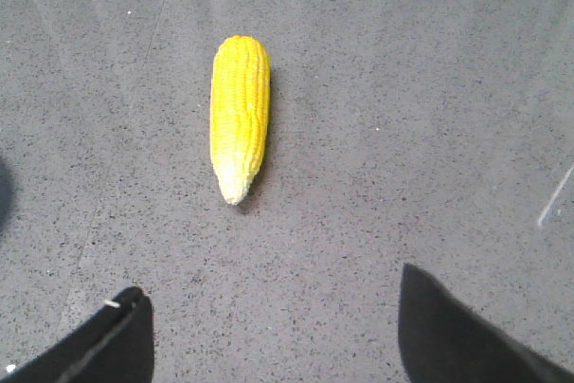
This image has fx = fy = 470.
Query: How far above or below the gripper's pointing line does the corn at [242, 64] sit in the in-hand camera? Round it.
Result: In the tool frame, the up-or-down offset from the tool line to the corn is 3 cm up.
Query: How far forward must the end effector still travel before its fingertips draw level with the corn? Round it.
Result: The forward offset of the corn from the gripper's fingertips along the gripper's pointing direction is 31 cm.
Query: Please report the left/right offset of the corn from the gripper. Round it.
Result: The left-right offset of the corn with respect to the end effector is 3 cm left.
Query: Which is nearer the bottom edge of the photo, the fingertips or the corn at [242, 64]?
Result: The fingertips are closer to the bottom edge than the corn at [242, 64].
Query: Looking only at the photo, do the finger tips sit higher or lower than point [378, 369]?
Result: In the photo, the finger tips appear higher than point [378, 369].
